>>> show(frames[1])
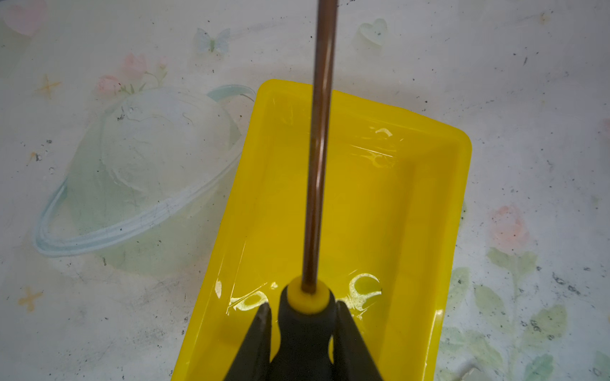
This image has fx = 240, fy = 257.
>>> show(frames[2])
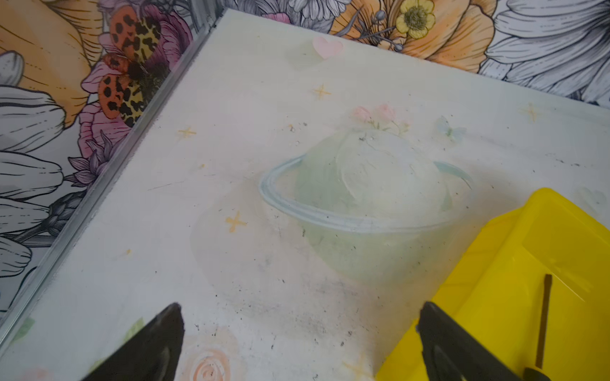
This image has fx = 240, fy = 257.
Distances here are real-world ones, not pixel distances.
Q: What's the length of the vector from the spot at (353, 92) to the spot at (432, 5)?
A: about 6.6 inches
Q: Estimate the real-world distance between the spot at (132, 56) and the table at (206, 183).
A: about 8.0 inches
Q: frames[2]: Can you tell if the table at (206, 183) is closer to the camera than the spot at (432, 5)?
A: yes
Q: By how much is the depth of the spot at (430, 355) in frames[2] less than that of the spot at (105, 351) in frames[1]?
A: 6.0 inches
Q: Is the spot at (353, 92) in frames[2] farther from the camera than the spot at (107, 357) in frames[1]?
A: yes
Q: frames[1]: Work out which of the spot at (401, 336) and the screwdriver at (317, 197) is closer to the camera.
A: the screwdriver at (317, 197)
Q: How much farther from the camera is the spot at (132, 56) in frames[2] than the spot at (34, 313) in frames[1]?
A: 3.0 inches
